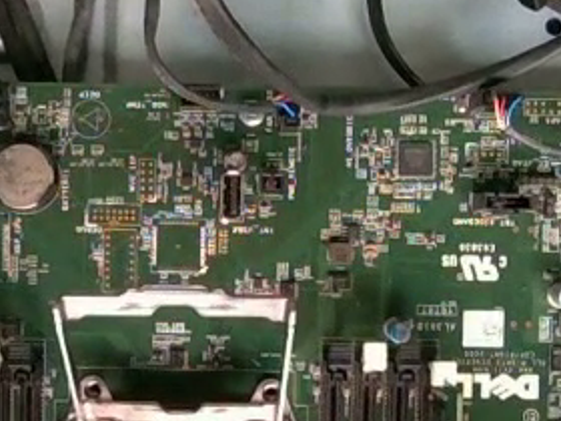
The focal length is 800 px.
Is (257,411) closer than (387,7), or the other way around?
(257,411)

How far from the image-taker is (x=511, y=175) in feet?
0.842

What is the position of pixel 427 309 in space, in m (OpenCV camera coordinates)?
(0.046, 0.031, 0.252)

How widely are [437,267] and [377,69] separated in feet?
0.225

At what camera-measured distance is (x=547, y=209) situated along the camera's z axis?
0.256m

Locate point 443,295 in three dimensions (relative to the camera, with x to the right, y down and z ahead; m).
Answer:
(0.051, 0.027, 0.253)

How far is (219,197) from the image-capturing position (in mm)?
248

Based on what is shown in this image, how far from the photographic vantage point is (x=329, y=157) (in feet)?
0.829

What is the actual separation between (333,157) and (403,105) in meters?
0.026

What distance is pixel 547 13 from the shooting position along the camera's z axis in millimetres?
274

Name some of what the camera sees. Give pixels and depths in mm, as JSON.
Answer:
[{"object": "cpu cover", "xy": [177, 305], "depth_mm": 246}]

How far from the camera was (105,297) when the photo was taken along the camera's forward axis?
24.2cm

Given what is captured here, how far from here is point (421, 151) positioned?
254 millimetres

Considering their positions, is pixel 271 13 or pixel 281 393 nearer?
pixel 281 393

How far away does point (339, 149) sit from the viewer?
253 mm

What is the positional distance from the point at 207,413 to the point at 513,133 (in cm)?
12.3

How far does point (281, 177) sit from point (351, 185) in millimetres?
22
